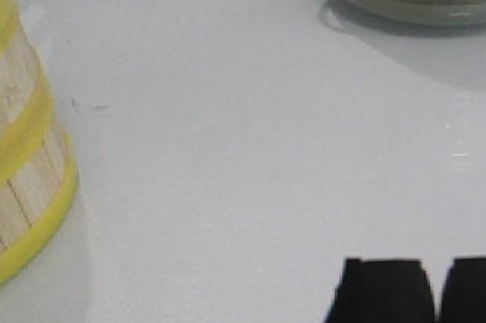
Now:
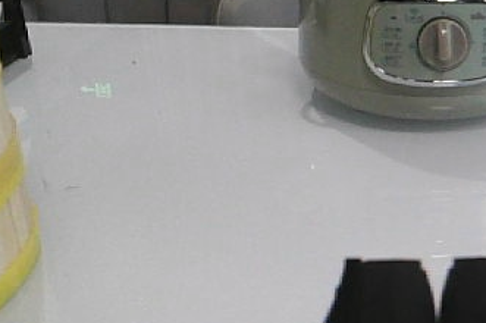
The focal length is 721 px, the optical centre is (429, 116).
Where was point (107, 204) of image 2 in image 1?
[137, 125]
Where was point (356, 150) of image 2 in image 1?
[375, 60]
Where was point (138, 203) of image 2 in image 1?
[166, 123]
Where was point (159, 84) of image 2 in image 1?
out of view
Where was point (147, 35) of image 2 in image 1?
out of view
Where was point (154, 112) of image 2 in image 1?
[172, 17]
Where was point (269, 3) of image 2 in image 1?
out of view
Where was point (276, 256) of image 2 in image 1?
[303, 181]
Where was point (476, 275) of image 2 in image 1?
on the gripper
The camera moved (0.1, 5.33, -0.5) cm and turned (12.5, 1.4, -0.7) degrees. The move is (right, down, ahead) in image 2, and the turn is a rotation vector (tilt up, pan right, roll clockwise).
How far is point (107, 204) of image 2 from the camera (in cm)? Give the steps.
Same point in image 1: (137, 125)
Lens distortion: small
Without the rotation = (137, 125) rotated by (-12.5, -1.4, 0.7) degrees = (107, 282)
Disparity in y = 282 − 204 = 78 px
Pixels from centre = 282 − 116 = 166 px
Depth = (focal length × move down − pixels from centre × move ahead) / disparity = (721 × 5.33 − 166 × (-0.5)) / 78 = (3842.93 − (-83)) / 78 = 3925.93 / 78 = 50.3 cm
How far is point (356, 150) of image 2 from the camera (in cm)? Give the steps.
Same point in image 1: (375, 60)
Lens distortion: small
Without the rotation = (375, 60) rotated by (-12.5, -1.4, 0.7) degrees = (356, 217)
Disparity in y = 217 − 150 = 67 px
Pixels from centre = 217 − 116 = 101 px
Depth = (focal length × move down − pixels from centre × move ahead) / disparity = (721 × 5.33 − 101 × (-0.5)) / 67 = (3842.93 − (-50.5)) / 67 = 3893.43 / 67 = 58.1 cm
